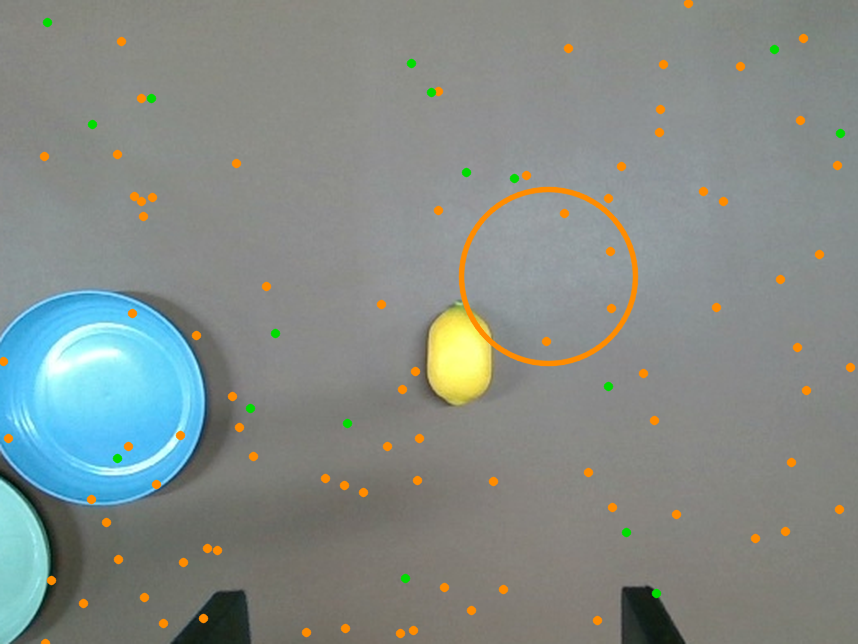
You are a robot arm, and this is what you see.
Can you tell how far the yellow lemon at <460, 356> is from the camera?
55.1 cm
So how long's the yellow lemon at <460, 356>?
9.3 cm
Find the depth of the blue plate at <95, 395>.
59.1 cm
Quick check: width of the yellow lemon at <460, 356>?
5.9 cm
